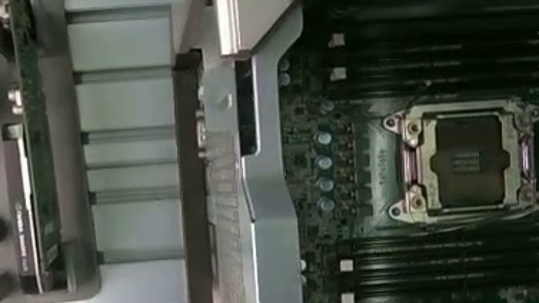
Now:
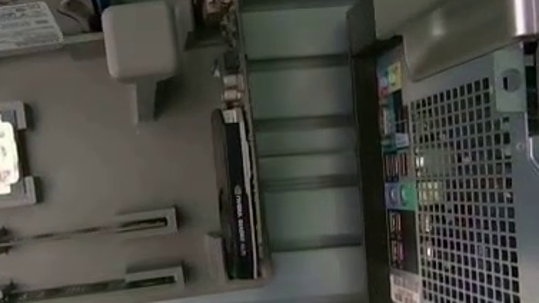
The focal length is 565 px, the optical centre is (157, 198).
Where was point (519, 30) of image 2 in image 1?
[223, 50]
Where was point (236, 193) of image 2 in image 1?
[17, 209]
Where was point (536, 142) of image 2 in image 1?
[248, 161]
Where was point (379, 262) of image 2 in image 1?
[201, 275]
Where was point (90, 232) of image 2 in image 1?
out of view
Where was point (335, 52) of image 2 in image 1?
[164, 63]
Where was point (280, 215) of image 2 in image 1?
[109, 226]
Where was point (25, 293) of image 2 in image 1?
out of view
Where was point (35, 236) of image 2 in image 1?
out of view
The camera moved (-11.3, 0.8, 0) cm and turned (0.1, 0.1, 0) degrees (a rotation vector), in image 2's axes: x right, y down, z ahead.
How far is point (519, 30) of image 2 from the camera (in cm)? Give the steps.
In image 1: (223, 50)
Lens distortion: too large to triangulate
Estimated depth ≈ 21.2 cm
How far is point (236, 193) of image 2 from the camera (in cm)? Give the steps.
In image 1: (17, 209)
Lens distortion: small
Without the rotation = (17, 209) rotated by (-0.1, -0.1, 0) degrees = (16, 210)
Parallax in x = 16 - 236 = -220 px
Pixels from centre = 16 - 157 = -141 px
Depth = (focal length * move right - pixels from centre * move ahead) / parallax = (565 * (-11.3) - (-141) * 0) / (-220) = (-6384.5 - 0) / (-220) = -6384.5 / (-220) = 29.0 cm
